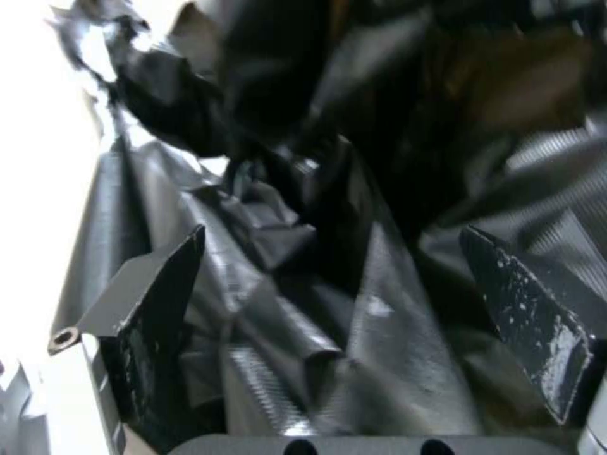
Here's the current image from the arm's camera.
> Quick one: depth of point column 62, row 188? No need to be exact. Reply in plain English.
The depth is 21 centimeters.
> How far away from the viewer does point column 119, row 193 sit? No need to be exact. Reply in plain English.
Maybe 19 centimeters.
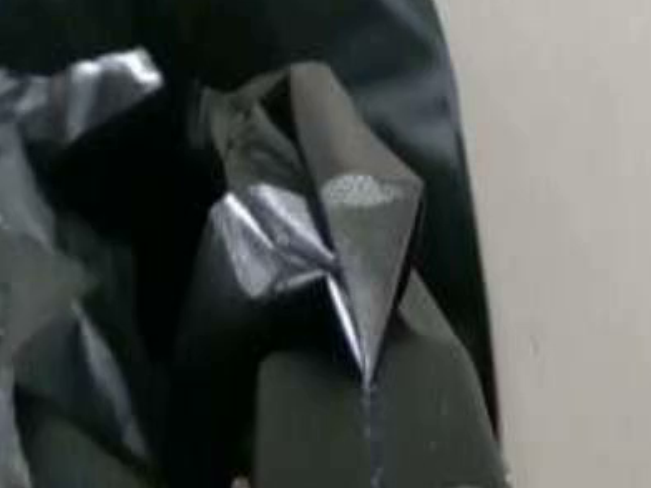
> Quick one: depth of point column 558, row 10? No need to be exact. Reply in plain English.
The depth is 49 centimeters.
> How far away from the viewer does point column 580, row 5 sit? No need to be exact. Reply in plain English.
Maybe 49 centimeters.
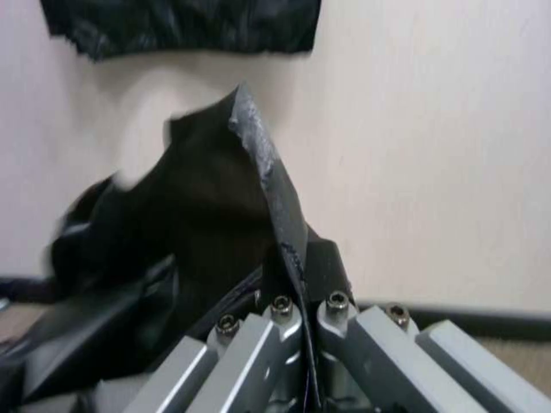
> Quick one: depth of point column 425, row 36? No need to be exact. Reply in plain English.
The depth is 37 centimeters.
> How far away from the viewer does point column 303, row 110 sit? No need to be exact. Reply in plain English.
Maybe 42 centimeters.
